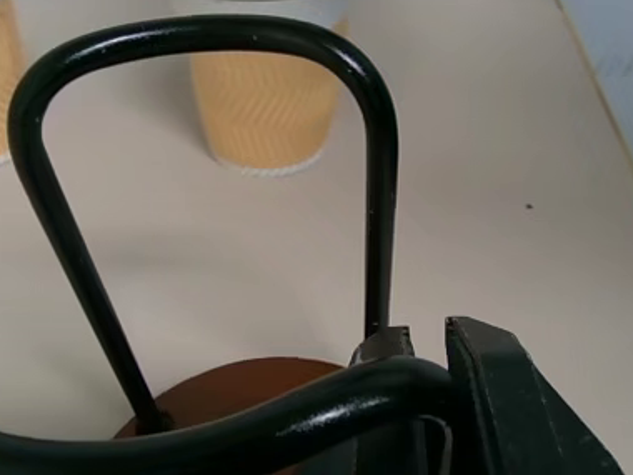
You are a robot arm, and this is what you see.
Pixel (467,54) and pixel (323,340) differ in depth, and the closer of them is pixel (323,340).
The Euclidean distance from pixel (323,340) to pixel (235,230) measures 6cm.
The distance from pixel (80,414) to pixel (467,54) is 27cm.
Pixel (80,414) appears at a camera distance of 19cm.
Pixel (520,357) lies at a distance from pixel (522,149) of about 24cm.
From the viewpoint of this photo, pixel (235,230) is 25cm away.
